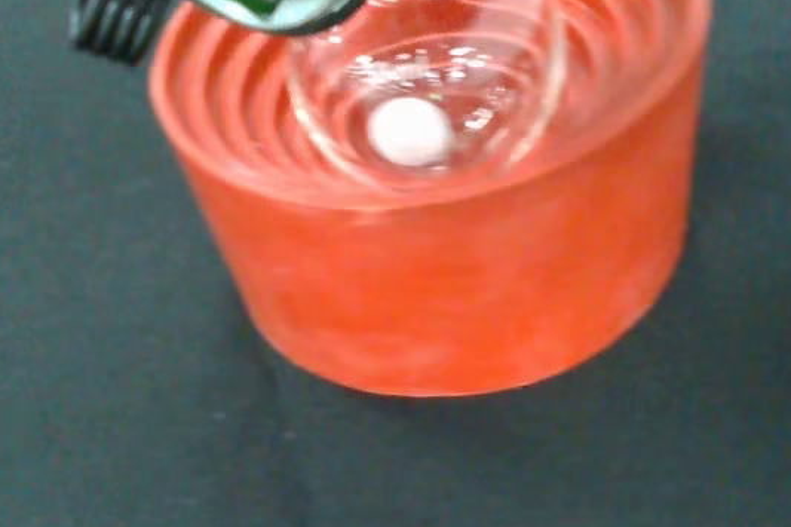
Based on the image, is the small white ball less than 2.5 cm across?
Yes.
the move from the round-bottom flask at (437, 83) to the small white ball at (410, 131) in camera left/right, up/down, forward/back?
Left by 0.4 cm, down by 0.8 cm, back by 0.3 cm.
